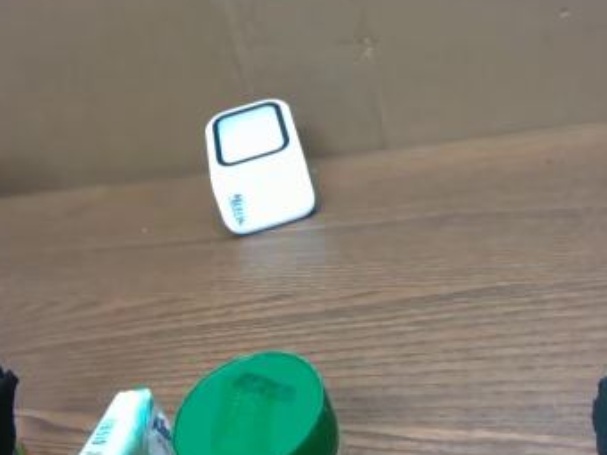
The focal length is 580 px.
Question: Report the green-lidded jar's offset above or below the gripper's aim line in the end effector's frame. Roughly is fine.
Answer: down 11cm

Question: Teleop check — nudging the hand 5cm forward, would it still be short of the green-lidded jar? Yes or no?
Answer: yes

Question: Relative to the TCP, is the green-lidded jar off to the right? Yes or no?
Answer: no

